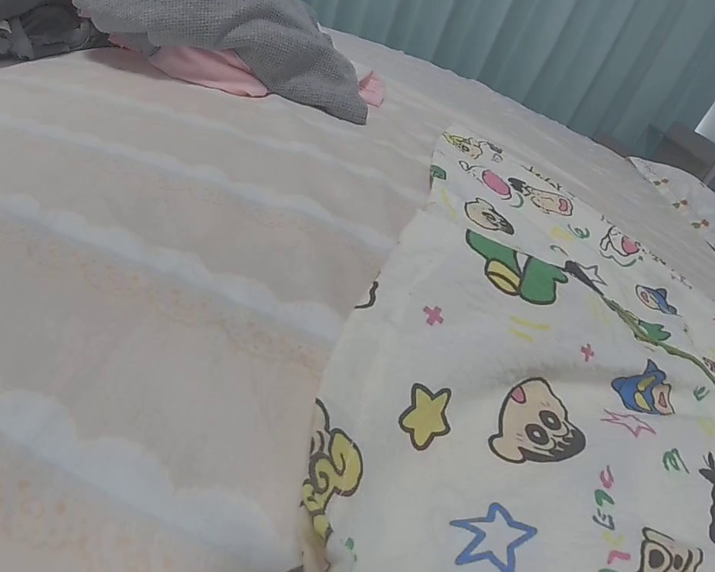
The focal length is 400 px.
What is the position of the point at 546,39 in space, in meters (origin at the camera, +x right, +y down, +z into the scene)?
(0.689, -0.917, 1.323)

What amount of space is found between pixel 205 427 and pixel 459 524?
0.074 m

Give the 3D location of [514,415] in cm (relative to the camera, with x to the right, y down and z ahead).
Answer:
(5.4, 4.2, 12.7)

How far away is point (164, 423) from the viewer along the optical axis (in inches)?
3.71

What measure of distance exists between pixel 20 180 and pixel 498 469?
0.240 meters

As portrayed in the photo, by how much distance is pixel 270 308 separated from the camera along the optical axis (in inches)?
5.55

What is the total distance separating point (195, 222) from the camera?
6.66 inches

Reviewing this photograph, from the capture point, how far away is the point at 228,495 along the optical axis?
8.5 centimetres

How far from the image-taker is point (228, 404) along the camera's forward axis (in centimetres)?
10.5

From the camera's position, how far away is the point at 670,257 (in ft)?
1.553

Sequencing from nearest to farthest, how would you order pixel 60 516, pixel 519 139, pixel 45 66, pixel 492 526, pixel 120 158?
1. pixel 60 516
2. pixel 492 526
3. pixel 120 158
4. pixel 45 66
5. pixel 519 139

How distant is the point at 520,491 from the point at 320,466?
0.063 metres

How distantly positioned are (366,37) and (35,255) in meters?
1.547

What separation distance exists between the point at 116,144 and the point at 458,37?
1.491 meters

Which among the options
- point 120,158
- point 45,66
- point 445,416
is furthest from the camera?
point 45,66

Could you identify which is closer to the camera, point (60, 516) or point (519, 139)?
point (60, 516)

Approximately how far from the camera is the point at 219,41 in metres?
0.316

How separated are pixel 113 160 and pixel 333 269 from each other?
0.452ft

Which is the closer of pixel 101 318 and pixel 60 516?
pixel 60 516

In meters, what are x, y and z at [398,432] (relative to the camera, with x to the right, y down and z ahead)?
(0.012, 0.041, 0.107)

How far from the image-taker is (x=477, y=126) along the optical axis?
0.555 metres

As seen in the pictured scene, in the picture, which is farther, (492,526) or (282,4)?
(282,4)

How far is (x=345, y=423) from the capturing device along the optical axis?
0.104m
